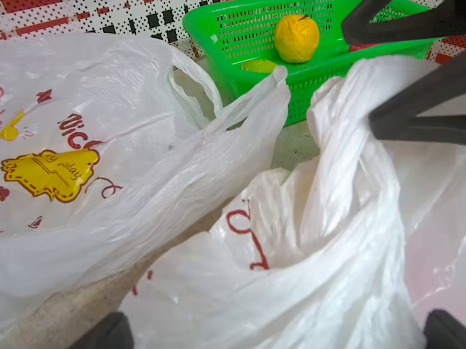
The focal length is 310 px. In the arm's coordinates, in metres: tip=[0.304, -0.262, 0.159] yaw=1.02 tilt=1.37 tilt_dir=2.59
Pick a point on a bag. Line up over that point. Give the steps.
Bag: pixel (271, 316)
Spot straight below the gripper: (274, 332)
Offset right in the picture ≈ -0.001 m
Offset up in the picture ≈ 0.004 m
Picture right, in the arm's axes = (cos(yaw), sin(yaw)) = (cos(1.02), sin(1.02)) = (0.523, 0.852)
Picture up, in the arm's axes = (-sin(yaw), cos(yaw)) = (-0.852, 0.523)
Move = offset right × picture right + offset up × picture up = -0.001 × (0.523, 0.852) + 0.004 × (-0.852, 0.523) = (-0.004, 0.001) m
Target = tip + move = (0.304, -0.262) + (-0.004, 0.001) = (0.300, -0.261) m
Length of the move = √((-0.004)² + 0.001²) = 0.004 m
Lined up already (within 0.02 m)? 0.004 < 0.02, so yes
